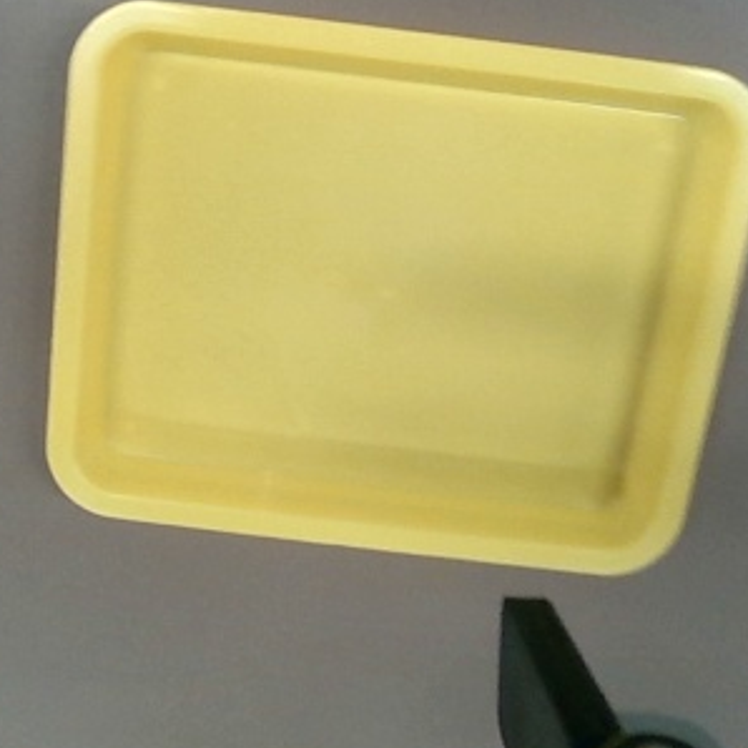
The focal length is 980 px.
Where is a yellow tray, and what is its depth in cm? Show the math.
Pixel: (397, 287)
Endpoints: (59, 250), (725, 329)
Span in pixels = √((725 - 59)² + (329 - 250)²) = 671 px
Actual span ≈ 33.2 cm
Depth = focal length · actual span / span in pixels = 980 · 33.2 / 671 = 48.5 cm
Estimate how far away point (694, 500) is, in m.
0.53
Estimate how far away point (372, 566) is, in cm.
54.0
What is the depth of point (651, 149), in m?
0.48
